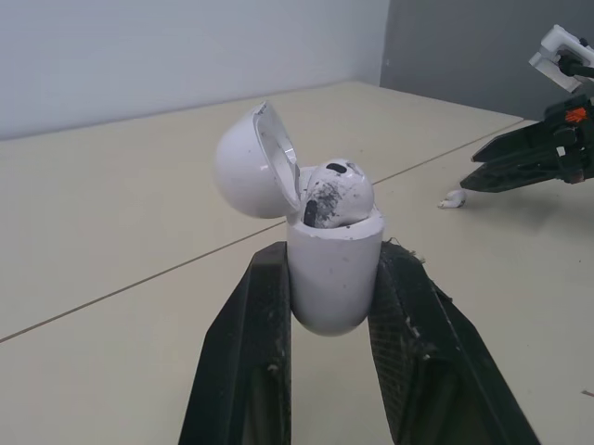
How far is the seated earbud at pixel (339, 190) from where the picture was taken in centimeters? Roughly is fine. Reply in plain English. It's 7 cm away.
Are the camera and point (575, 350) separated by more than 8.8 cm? Yes
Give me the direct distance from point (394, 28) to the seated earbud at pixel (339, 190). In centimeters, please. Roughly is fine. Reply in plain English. About 93 cm apart.
